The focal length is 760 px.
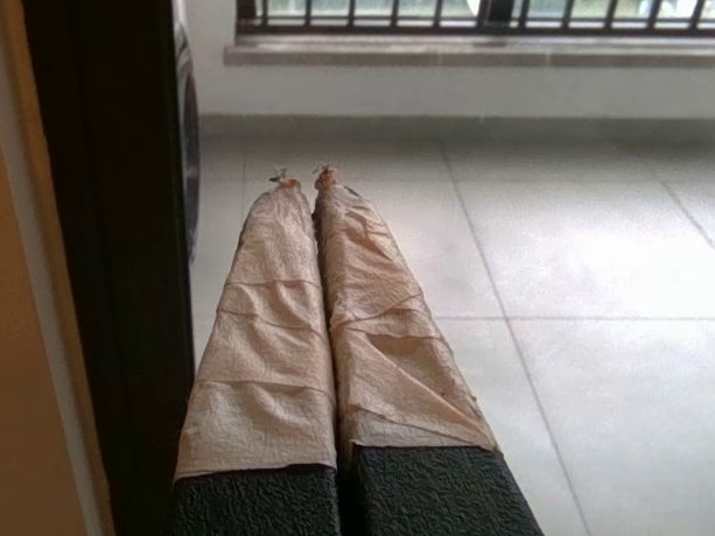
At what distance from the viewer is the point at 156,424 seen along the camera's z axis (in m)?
0.78

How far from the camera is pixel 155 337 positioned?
27.85 inches

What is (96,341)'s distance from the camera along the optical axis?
0.70 m

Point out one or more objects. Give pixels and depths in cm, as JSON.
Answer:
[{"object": "dark stile", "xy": [102, 167], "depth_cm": 59.0}]

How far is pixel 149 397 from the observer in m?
0.76

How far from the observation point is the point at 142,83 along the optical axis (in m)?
0.55

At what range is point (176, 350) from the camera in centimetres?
72.0

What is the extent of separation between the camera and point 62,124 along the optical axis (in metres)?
0.56

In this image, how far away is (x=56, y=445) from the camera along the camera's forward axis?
65.0cm
